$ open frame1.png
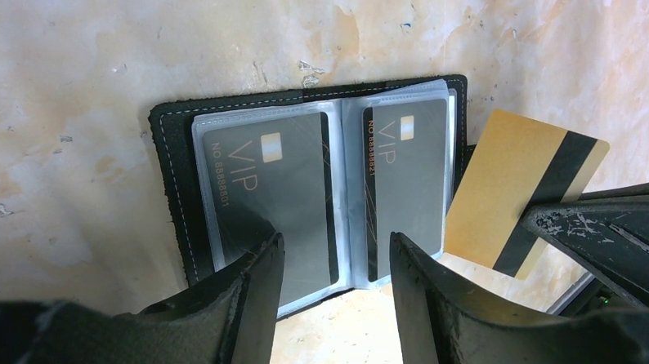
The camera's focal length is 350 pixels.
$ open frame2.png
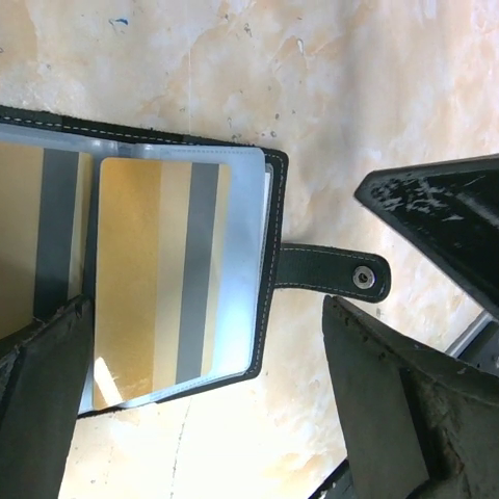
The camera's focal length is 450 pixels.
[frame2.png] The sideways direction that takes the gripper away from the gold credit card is right.
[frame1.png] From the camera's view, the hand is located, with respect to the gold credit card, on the left.
